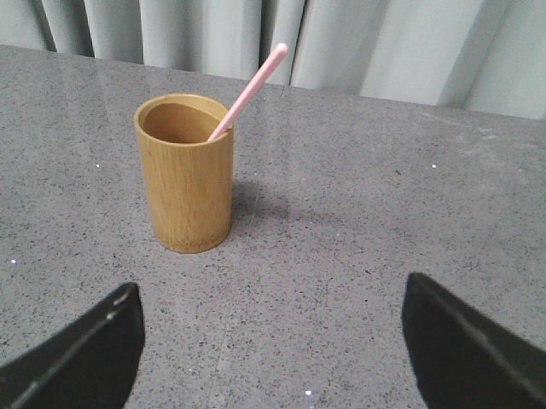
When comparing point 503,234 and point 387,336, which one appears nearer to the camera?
point 387,336

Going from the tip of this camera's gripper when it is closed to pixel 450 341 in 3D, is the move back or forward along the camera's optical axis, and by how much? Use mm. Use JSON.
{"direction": "back", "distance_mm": 28}

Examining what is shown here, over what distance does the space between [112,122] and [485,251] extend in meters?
0.476

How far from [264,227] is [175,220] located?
0.338ft

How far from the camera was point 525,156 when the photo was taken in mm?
585

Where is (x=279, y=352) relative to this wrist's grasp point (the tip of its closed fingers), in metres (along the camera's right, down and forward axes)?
(0.004, 0.095, 0.223)

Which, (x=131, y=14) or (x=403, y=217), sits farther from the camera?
(x=131, y=14)

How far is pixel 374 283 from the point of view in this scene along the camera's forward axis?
0.401 meters

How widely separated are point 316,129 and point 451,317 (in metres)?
0.519

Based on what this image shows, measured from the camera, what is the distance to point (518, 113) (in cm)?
68.1

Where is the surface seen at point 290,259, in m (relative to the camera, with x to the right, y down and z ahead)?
(0.020, 0.064, 0.412)

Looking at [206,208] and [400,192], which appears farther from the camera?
[400,192]

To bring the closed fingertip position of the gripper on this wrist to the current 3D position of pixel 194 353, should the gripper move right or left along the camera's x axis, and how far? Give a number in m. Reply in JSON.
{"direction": "left", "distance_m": 0.062}

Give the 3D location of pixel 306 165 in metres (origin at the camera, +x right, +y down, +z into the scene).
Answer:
(0.046, -0.036, 0.528)

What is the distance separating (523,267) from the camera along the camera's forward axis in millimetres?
431

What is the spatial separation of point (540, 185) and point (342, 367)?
0.382m

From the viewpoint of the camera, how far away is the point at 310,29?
2.029 feet

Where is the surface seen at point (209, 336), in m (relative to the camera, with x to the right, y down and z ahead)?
(-0.050, 0.116, 0.345)

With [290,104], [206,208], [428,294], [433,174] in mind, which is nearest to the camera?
[428,294]

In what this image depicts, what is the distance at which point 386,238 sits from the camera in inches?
17.57

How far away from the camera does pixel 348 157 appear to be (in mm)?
550

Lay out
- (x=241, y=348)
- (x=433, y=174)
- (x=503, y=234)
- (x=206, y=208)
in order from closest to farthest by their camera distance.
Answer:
(x=241, y=348), (x=206, y=208), (x=503, y=234), (x=433, y=174)

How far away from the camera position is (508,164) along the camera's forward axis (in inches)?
22.33

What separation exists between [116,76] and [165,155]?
390 mm

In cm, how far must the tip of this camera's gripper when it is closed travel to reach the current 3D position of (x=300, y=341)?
25.0

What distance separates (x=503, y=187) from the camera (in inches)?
20.79

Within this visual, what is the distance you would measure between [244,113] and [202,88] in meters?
0.092
